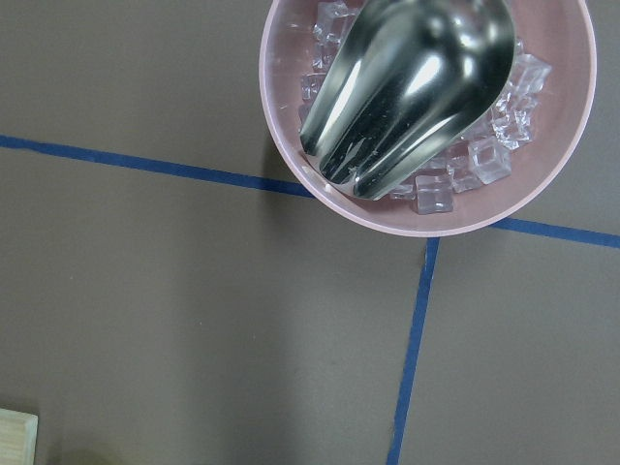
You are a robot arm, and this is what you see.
- Can you measure pixel column 84, row 147 to pixel column 169, row 94, in millimetres? Digits only.
= 84
- Give the depth of pixel column 103, row 161 relative to the camera. [millimetres] Digits only.
= 375
- What distance is pixel column 147, row 387 from the camera at, in millimetres? Digits only.
= 383
- distance from camera to pixel column 154, row 179, in millimetres? Digits only.
= 374
- In this picture, how far from the camera is pixel column 73, row 174, in millimetres? Digits only.
= 376
